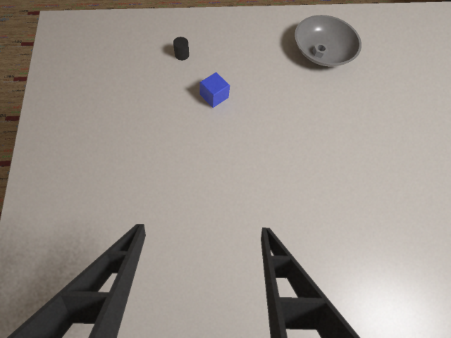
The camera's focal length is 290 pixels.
The forward distance from the fingertips along the tool axis to the cap is 277mm.
The straight-line distance between the gripper tips and the nut is 328mm.
The straight-line distance between the gripper tips and the block is 224mm.
The along-axis distance from the fingertips to the bowl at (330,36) works out to 336mm.
Projected onto the approach axis, the distance from the fingertips to the surface at (429,153) comes to 201mm.
The off-center distance of the cap from the gripper centerline is 46mm to the left.
For the fingers to line up with the bowl, the hand should shift 148mm to the right.
I need to move sideways to line up with the surface at (77,130), and the move is 153mm to the left.
